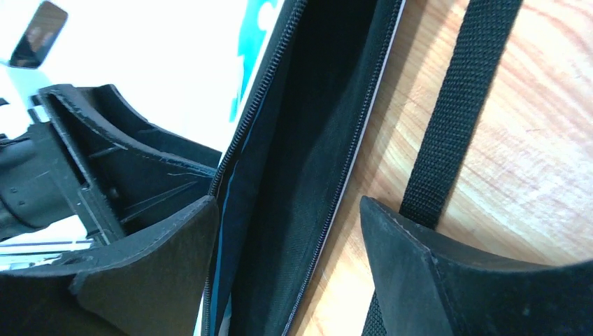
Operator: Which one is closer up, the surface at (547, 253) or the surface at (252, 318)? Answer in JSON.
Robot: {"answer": "surface at (547, 253)"}
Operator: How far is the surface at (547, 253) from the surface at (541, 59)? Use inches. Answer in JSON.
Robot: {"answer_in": 2.4}
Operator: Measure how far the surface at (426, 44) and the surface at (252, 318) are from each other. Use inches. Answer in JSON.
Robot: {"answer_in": 8.4}
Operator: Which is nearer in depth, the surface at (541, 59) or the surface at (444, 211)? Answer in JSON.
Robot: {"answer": "surface at (541, 59)"}
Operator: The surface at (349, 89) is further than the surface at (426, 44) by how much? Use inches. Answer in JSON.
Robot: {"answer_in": 1.1}
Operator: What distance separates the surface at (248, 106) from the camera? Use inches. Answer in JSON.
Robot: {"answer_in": 5.6}
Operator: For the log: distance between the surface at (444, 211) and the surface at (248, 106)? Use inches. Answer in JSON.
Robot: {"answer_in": 3.8}
